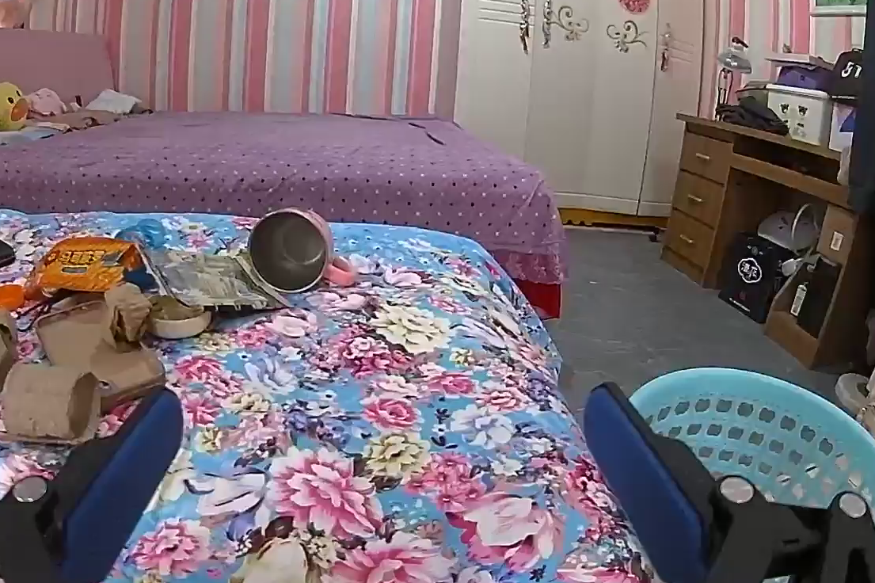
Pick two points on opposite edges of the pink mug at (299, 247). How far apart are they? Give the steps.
True span ≈ 7.8 cm
Opposite edges: (295, 208), (305, 289)
Span in pixels = √((305 − 295)² + (289 − 208)²) = 82 px
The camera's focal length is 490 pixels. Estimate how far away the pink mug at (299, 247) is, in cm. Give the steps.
Distance from the camera = focal length × true span / span in pixels = 490 × 7.8 / 82 = 46.6 cm
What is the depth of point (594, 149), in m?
2.542
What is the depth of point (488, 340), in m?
0.374
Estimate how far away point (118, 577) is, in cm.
15.9
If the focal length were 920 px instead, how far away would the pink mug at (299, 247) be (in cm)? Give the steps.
Distance from the camera = focal length × true span / span in pixels = 920 × 7.8 / 82 = 87.5 cm
